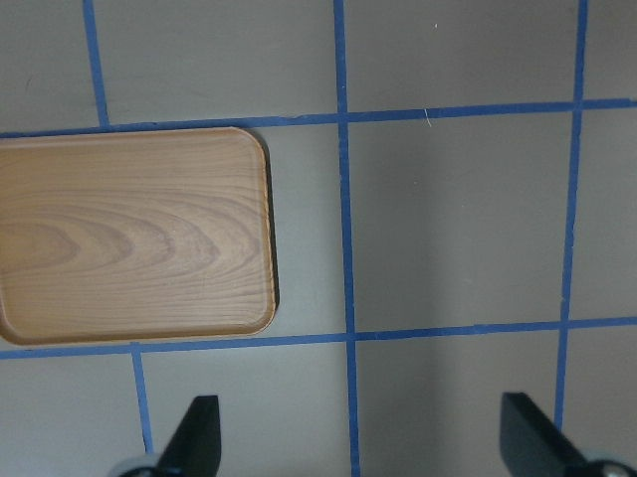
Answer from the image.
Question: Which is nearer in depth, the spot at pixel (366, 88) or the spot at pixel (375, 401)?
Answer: the spot at pixel (366, 88)

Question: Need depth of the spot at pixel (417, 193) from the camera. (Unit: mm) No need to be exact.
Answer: 485 mm

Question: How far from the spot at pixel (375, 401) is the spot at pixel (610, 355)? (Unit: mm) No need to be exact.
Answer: 275 mm

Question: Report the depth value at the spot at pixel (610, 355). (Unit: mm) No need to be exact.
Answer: 526 mm

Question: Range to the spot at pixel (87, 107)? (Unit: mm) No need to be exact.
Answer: 462 mm

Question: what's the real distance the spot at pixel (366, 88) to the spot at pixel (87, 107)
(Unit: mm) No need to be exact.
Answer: 282 mm

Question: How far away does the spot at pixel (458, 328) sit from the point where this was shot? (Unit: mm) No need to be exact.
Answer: 516 mm

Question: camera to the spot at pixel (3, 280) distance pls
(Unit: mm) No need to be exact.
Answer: 495 mm

